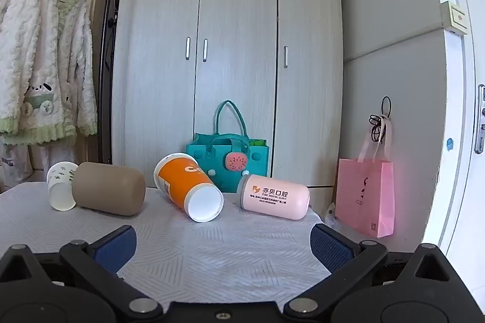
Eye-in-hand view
1. Before the grasp: does the pink bottle fit within a 3 cm grip aperture? Return a boolean.
false
2. Can you tell how far the tan cup @ column 110, row 188 is from the camera?
36.7 cm
3. Give the 3D distance separating the tan cup @ column 110, row 188 and the pink bag @ column 365, row 190.
85.2 cm
4. Which sits further from the lens, the pink bottle or the pink bag?
the pink bag
